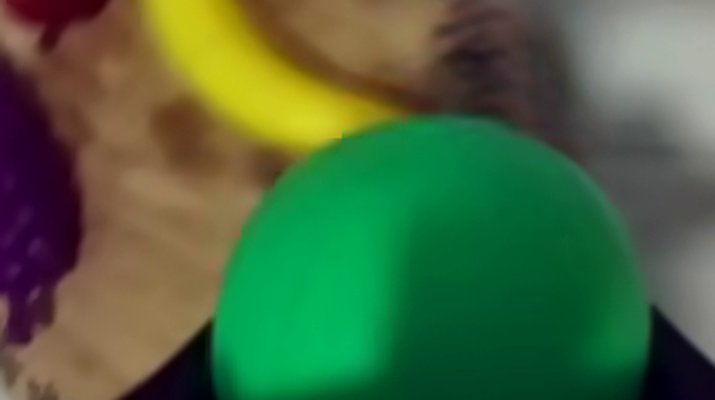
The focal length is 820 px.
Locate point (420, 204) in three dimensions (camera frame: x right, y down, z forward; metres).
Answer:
(0.008, 0.000, 0.099)

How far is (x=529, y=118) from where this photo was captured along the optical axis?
26.7 cm

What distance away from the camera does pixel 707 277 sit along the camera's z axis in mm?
265

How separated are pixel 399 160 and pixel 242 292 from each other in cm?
2.7

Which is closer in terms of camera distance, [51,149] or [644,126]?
[644,126]

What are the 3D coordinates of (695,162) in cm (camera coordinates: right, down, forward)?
(11.4, -1.2, 26.1)

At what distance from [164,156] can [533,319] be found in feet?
0.839

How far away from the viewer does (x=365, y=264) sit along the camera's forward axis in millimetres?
97

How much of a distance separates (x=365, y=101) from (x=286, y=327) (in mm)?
181

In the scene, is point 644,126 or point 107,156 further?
point 107,156

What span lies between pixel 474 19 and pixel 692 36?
2.95 inches

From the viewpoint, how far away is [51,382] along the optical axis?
36.2 centimetres

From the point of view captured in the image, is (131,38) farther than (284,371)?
Yes

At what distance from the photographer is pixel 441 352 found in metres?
0.093

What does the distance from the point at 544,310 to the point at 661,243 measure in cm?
19.2

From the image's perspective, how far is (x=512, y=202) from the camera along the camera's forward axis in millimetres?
100

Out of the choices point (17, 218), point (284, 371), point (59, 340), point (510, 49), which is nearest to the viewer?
point (284, 371)

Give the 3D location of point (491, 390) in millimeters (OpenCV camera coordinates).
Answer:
(15, 22, 93)

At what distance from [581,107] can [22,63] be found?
0.244m

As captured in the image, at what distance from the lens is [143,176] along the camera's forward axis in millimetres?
333

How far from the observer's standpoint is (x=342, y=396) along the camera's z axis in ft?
0.309

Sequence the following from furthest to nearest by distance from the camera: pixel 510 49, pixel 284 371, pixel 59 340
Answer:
pixel 59 340 → pixel 510 49 → pixel 284 371

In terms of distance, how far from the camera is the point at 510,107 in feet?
0.882
